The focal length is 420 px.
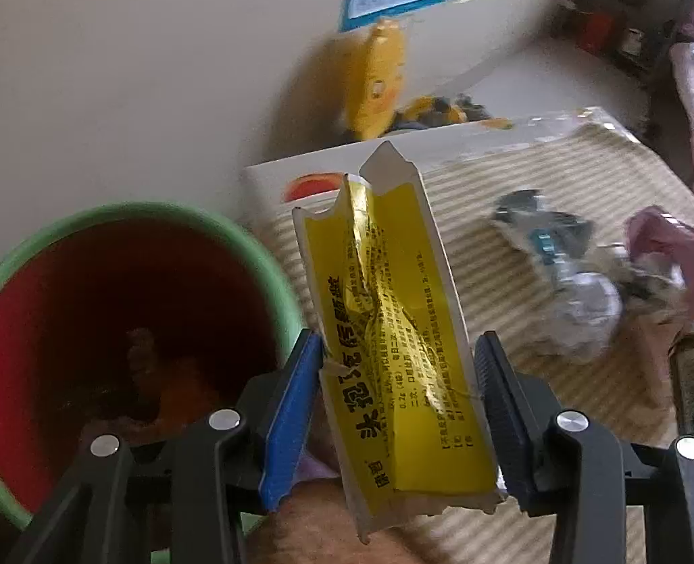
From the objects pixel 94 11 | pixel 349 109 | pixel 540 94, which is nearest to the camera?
pixel 94 11

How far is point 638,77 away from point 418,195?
2.56 m

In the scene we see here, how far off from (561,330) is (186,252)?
265 millimetres

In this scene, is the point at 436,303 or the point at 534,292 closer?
the point at 436,303

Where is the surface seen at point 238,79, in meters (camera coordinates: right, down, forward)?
(-0.160, -0.279, 0.523)

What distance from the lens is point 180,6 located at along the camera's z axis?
14.33 inches

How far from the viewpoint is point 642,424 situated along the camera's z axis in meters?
0.25

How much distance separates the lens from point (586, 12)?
169.2cm

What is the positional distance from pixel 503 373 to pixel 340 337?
0.05m

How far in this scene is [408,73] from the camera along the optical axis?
36.04 inches

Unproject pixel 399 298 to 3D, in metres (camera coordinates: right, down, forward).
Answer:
(0.015, 0.005, 0.122)

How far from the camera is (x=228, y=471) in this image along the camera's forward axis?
0.07m

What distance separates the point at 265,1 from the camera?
0.46m

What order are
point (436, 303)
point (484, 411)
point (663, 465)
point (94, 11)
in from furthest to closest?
point (94, 11) > point (436, 303) > point (484, 411) > point (663, 465)

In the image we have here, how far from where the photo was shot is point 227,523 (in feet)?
0.18

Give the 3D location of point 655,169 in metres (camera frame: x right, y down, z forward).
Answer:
(0.420, -0.146, 0.438)

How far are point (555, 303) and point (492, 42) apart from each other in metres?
1.38

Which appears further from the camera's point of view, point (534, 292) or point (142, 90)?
point (142, 90)

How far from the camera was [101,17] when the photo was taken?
299 millimetres

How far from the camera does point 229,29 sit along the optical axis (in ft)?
1.46

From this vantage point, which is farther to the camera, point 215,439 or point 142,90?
point 142,90

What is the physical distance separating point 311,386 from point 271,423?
2.5 cm

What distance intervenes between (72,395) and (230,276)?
0.690 feet
